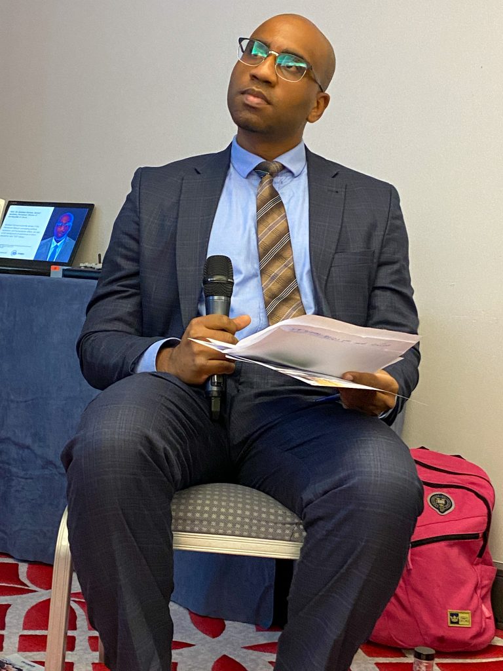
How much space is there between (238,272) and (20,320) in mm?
836

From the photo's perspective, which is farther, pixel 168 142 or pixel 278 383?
pixel 168 142

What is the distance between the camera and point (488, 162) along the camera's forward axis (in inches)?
82.7

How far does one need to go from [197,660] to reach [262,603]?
26 cm

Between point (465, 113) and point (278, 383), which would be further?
point (465, 113)

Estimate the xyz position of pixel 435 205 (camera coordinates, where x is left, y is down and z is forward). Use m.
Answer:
(-0.49, -0.34, 2.19)

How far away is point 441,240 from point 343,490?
116 centimetres

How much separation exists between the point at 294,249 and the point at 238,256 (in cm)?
11

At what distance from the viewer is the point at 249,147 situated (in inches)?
67.2

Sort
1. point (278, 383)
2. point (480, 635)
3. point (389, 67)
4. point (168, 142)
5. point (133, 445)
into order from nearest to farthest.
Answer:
point (133, 445), point (278, 383), point (480, 635), point (389, 67), point (168, 142)

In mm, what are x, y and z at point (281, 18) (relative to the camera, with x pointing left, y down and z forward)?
(-61, -641, 1669)

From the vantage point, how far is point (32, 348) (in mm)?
2174

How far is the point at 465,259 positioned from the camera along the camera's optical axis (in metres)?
2.14

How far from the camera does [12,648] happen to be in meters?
1.69

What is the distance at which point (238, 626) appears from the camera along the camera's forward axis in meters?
1.95

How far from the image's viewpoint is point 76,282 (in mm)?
2129

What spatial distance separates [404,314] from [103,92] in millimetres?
1704

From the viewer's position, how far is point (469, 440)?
2164 mm

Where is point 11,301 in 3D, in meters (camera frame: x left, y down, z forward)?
(0.64, -0.09, 2.19)

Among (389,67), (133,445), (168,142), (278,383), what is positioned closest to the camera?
(133,445)

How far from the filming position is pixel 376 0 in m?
2.26

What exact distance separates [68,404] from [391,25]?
1331 millimetres

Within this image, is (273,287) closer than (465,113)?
Yes
